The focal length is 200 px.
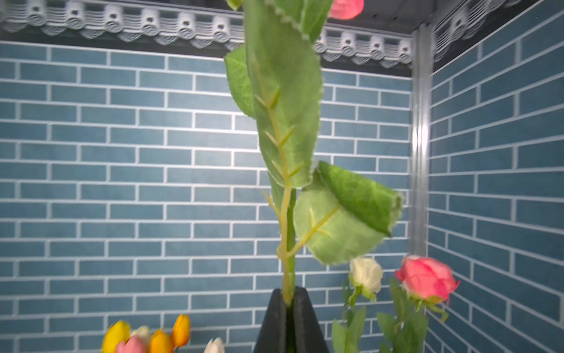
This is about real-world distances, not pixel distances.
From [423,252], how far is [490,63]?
0.414m

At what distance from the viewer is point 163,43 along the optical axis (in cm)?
46.2

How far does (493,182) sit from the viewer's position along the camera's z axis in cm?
37.5

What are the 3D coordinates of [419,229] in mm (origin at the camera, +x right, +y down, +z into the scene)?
(355, 115, 524)

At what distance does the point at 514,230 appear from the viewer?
1.118 feet

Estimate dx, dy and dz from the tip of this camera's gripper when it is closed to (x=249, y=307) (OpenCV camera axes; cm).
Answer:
(-9.0, 24.3, 40.7)

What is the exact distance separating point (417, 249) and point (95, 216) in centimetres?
80.1

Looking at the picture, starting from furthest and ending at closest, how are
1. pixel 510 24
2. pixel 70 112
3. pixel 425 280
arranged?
pixel 70 112 > pixel 510 24 > pixel 425 280

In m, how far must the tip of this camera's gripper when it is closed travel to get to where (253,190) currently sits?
0.411

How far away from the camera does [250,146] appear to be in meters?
0.493

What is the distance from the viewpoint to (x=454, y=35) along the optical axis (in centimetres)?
45.7

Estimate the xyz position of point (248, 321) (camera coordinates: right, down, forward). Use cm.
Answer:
(-9.1, 32.8, 50.3)

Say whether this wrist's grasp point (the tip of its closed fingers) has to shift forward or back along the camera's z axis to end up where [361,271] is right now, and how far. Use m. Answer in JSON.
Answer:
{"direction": "forward", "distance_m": 0.278}

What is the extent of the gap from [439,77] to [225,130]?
550 millimetres

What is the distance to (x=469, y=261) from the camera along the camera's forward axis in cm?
41.6

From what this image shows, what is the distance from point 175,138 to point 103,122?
0.160 metres

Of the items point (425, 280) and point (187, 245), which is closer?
point (425, 280)

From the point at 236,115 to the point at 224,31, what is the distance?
18.0 centimetres

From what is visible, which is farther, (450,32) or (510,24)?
(450,32)

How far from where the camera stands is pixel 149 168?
46.9cm

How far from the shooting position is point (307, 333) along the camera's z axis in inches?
2.61

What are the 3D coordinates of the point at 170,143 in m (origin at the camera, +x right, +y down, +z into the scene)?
(-0.272, -0.088, 0.472)

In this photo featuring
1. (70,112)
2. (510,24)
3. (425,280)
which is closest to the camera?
(425,280)

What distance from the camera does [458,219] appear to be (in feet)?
1.448

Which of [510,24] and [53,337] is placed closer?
[510,24]

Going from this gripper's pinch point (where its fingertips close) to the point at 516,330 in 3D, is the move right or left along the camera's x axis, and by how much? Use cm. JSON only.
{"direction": "right", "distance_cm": 39.4}

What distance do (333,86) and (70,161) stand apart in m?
0.646
